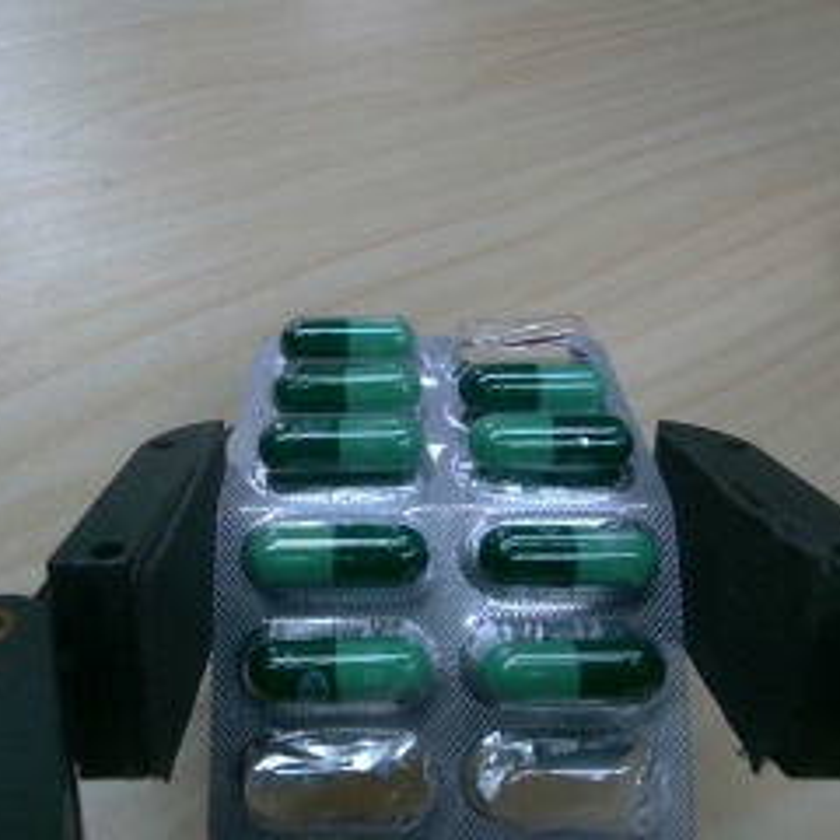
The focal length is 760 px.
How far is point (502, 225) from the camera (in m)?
0.185
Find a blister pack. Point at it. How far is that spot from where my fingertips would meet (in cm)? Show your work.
Where the fingertips would meet: pixel (443, 470), depth ~ 11.4 cm
Blister pack: pixel (453, 659), depth ~ 7.5 cm
Forward = object depth - fingertip depth = 7.5 - 11.4 = -3.9 cm
Right of the fingertips ~ -0.2 cm
Down from the fingertips ~ 1.6 cm
Total distance = sqrt(forward**2 + right**2 + down**2) = sqrt((-3.9)**2 + (-0.2)**2 + 1.6**2) = 4.2 cm
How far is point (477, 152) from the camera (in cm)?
20.1
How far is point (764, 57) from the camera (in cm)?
24.6
